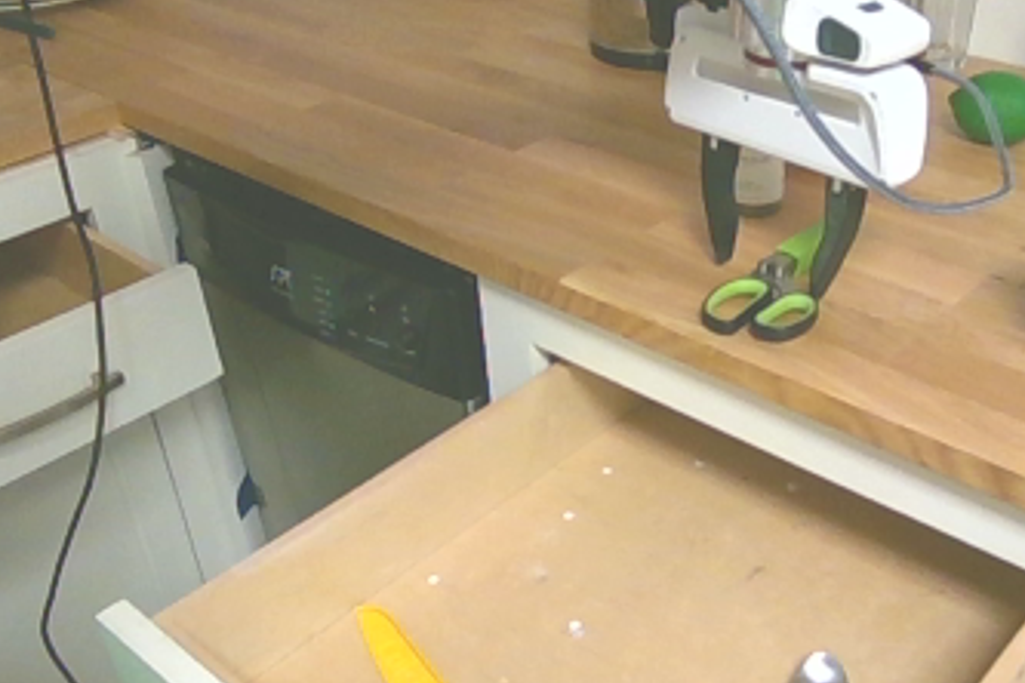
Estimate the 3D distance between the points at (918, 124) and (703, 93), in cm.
16.3
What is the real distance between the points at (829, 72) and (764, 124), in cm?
7.6
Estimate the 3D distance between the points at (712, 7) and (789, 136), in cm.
11.1
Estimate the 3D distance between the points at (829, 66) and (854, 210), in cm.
10.8
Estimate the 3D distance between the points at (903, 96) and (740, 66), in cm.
12.7
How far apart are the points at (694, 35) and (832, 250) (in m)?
0.177
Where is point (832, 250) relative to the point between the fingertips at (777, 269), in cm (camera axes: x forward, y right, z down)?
-5.5, 3.2, -0.9
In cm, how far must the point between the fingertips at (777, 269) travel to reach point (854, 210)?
8.5
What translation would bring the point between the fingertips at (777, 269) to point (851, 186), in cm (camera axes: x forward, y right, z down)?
-8.5, 3.9, -4.9
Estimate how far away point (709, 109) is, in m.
0.838
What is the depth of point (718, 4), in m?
0.817
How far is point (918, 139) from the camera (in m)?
0.753
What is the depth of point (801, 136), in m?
0.788
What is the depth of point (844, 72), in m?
0.735
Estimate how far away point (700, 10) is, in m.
0.833
